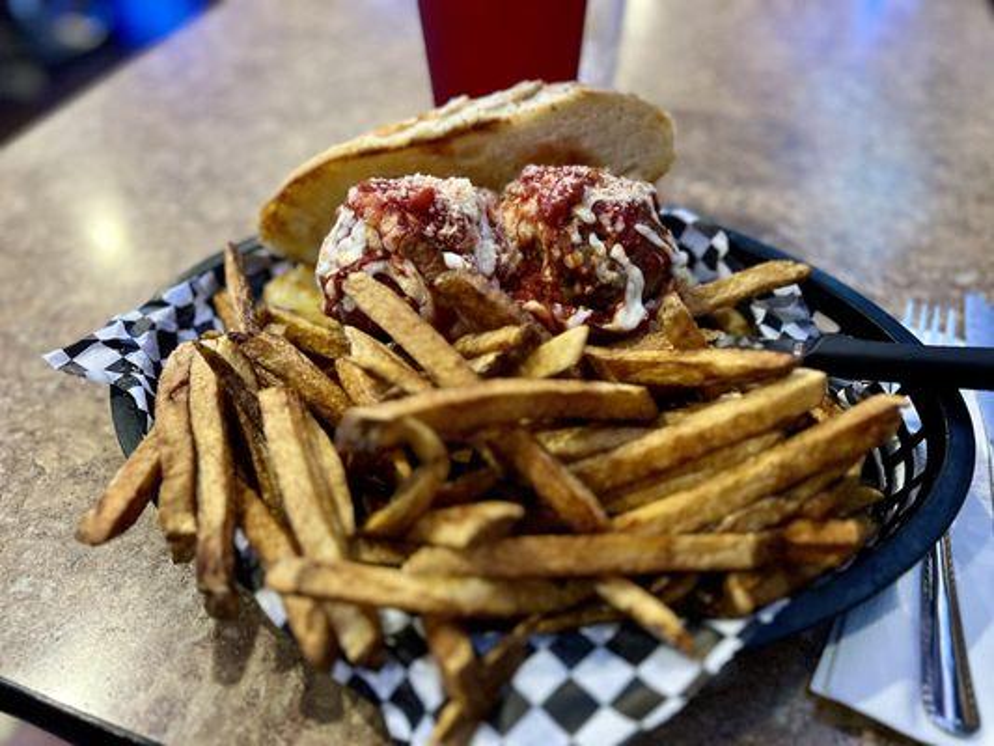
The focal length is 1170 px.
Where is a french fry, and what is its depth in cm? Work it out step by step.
Position in the image: (597, 556)
Endpoints: (403, 567), (773, 545)
Size in the image = √((773 - 403)² + (567 - 545)²) = 371 px
Physical size ≈ 9.4 cm
Depth = focal length × physical size / size in the image = 1170 × 9.4 / 371 = 29.6 cm
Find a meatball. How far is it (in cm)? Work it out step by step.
Position in the image: (409, 239)
Endpoints: (317, 267), (495, 211)
Size in the image = √((495 - 317)² + (267 - 211)²) = 187 px
Physical size ≈ 6.1 cm
Depth = focal length × physical size / size in the image = 1170 × 6.1 / 187 = 38.2 cm
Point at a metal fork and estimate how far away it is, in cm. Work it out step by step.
Position in the image: (942, 588)
Endpoints: (927, 304), (950, 730)
Size in the image = √((950 - 927)² + (730 - 304)²) = 427 px
Physical size ≈ 11.7 cm
Depth = focal length × physical size / size in the image = 1170 × 11.7 / 427 = 32.1 cm
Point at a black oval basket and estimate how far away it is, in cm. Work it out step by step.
Position in the image: (894, 469)
Endpoints: (110, 394), (968, 483)
Size in the image = √((968 - 110)² + (483 - 394)²) = 863 px
Physical size ≈ 25.6 cm
Depth = focal length × physical size / size in the image = 1170 × 25.6 / 863 = 34.7 cm
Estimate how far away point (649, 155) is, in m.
0.46
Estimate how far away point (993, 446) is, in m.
0.39
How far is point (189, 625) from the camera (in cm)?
34.2
